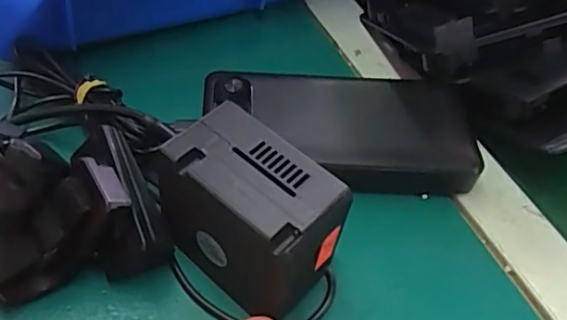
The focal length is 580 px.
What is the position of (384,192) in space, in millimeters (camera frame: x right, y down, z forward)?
(56, 18, 336)

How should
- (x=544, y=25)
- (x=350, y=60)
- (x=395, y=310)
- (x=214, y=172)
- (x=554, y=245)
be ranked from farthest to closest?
(x=350, y=60)
(x=544, y=25)
(x=554, y=245)
(x=395, y=310)
(x=214, y=172)

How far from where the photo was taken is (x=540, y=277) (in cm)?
31.3

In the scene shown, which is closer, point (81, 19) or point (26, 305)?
point (26, 305)

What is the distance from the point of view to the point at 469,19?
350 mm

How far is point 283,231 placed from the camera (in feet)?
0.750

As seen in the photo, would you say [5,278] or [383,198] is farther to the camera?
[383,198]

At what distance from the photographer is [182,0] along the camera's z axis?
0.378 metres

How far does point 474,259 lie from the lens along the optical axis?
31.9 centimetres

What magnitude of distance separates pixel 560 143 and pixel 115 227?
0.790 ft

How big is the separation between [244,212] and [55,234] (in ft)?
0.293

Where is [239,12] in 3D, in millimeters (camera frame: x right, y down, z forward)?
(-32, -107, 414)

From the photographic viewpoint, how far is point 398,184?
33.1 cm

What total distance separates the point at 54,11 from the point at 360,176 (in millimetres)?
204

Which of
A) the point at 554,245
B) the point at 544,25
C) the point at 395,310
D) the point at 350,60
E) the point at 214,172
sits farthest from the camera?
the point at 350,60

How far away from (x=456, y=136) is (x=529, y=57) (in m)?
0.069

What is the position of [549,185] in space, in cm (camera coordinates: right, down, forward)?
(17.2, 1.6, 39.9)

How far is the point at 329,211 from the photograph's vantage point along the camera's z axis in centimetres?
23.8

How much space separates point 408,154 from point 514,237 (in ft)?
0.233

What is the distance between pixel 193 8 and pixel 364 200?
0.178 meters

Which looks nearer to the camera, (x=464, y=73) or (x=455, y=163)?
(x=455, y=163)

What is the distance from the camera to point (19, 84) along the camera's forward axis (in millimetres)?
327

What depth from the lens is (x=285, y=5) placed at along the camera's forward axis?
1.431 ft
